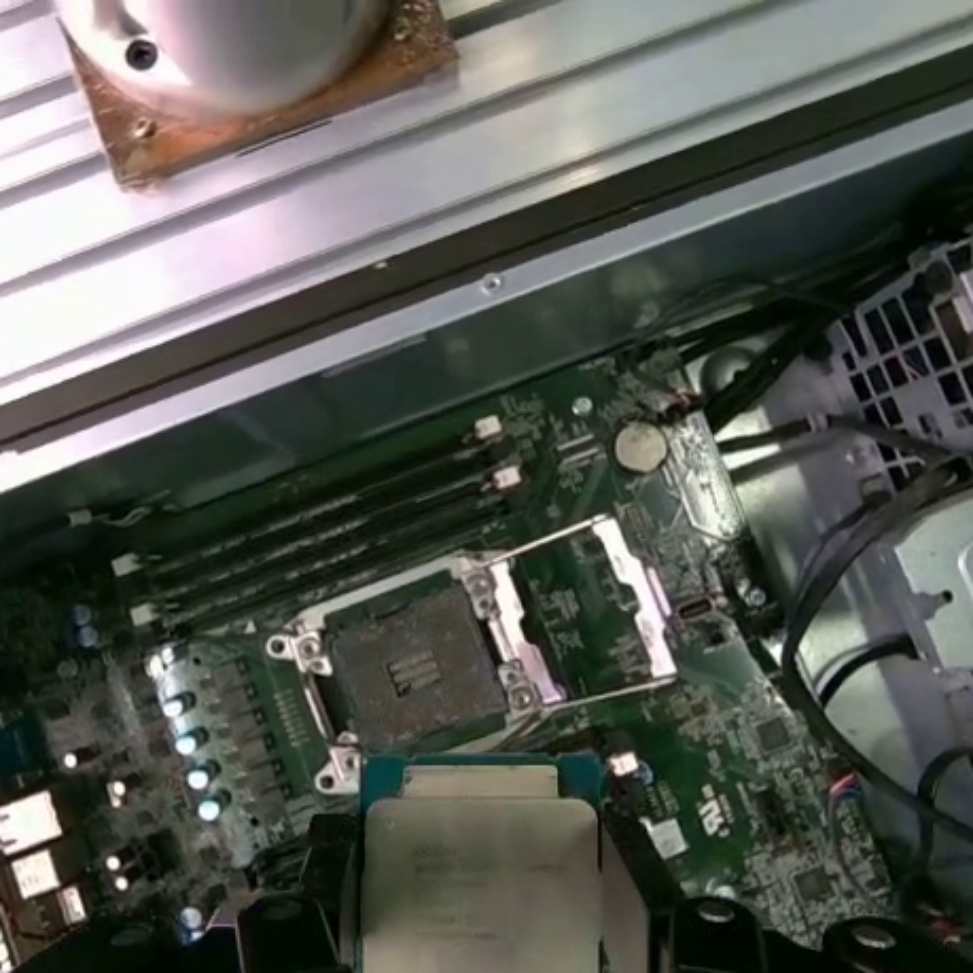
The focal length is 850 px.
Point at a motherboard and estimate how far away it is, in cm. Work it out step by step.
Location: (516, 573)
Opposite edges: (85, 850), (748, 636)
Size in pixels = √((748 − 85)² + (850 − 636)²) = 697 px
Physical size ≈ 27.1 cm
Depth = focal length × physical size / size in pixels = 850 × 27.1 / 697 = 33.0 cm
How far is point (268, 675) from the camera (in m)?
0.329
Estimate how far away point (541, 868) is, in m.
0.150
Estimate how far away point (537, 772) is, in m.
0.159
